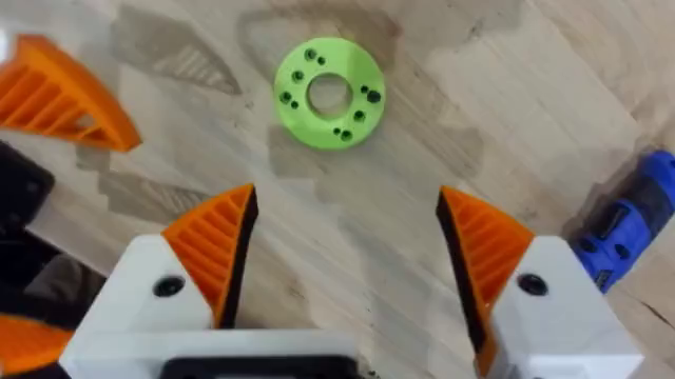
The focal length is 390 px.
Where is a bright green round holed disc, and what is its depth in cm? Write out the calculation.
Location: (327, 56)
Opposite edges: (274, 93), (384, 93)
Apparent size = 384 - 274 = 110 px
True size: about 8.6 cm
Depth = focal length * true size / apparent size = 390 * 8.6 / 110 = 30.5 cm
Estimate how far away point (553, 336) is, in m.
0.096
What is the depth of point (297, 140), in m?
0.337
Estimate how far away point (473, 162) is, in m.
0.345
